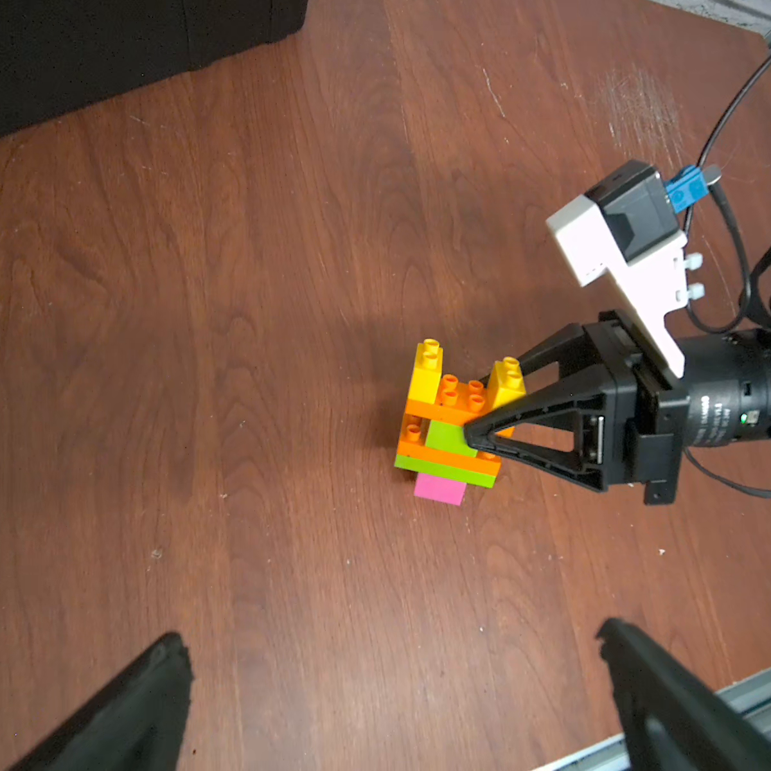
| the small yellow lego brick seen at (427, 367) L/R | Right. |
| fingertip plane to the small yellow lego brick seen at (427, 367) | 18 centimetres. |
